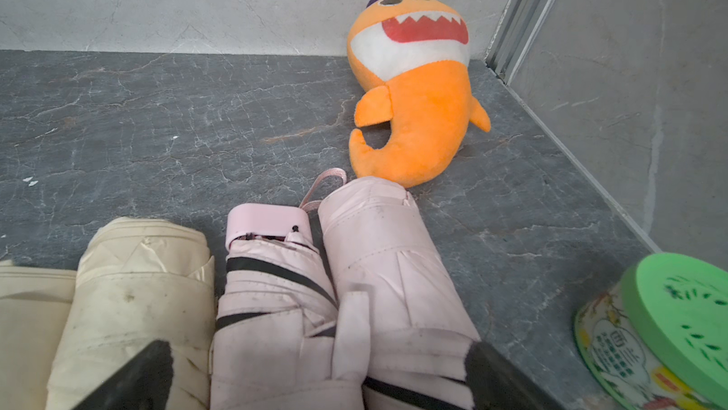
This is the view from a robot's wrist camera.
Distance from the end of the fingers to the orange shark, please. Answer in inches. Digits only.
8.2

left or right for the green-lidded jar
right

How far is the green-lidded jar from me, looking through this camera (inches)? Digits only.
5.4

